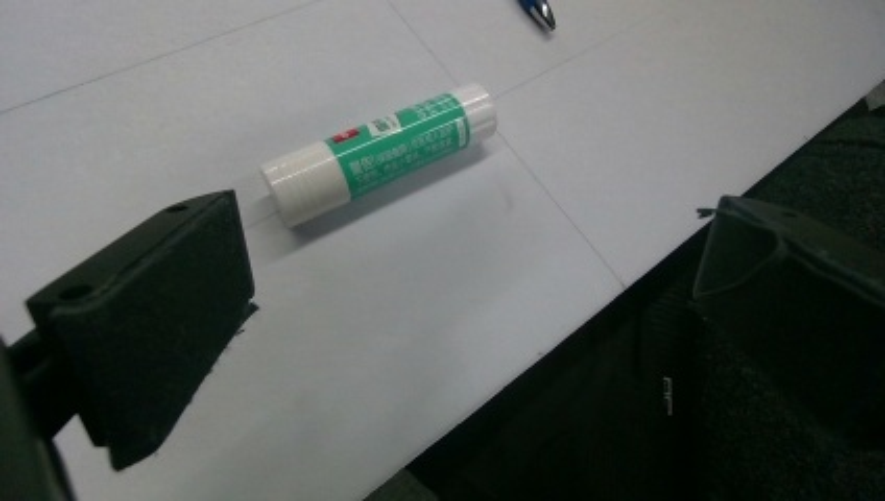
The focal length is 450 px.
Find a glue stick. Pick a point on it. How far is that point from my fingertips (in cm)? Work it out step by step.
Where the fingertips would meet: pixel (462, 231), depth ~ 10.8 cm
Glue stick: pixel (349, 163), depth ~ 16.9 cm
Ahead = object depth - fingertip depth = 16.9 - 10.8 = 6.1 cm
Right of the fingertips ~ -3.9 cm
Down from the fingertips ~ -2.8 cm
Total distance = sqrt(ahead**2 + right**2 + down**2) = sqrt(6.1**2 + (-3.9)**2 + (-2.8)**2) = 7.8 cm
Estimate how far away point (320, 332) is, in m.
0.167
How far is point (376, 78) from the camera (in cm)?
21.3
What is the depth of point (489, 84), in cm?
22.3
